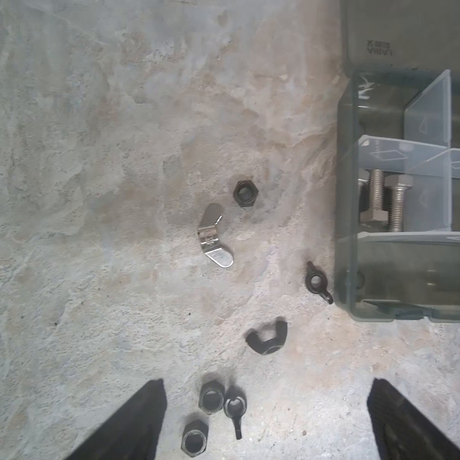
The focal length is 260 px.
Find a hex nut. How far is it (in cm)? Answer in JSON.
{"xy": [245, 190], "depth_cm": 23.9}
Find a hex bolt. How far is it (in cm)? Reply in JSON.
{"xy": [398, 183], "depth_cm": 24.0}
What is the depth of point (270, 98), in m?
0.25
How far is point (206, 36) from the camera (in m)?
0.25
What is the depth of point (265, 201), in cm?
24.6
